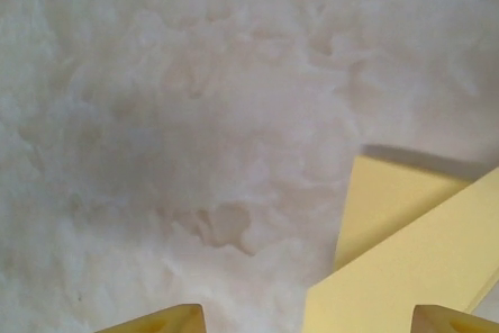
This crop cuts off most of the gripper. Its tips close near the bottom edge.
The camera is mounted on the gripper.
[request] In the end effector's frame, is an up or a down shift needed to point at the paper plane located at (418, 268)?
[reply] It's down in the gripper's frame.
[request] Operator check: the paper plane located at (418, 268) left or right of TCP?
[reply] I'd say right.
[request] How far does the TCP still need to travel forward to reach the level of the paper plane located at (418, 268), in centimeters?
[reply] It's 6.7 cm.
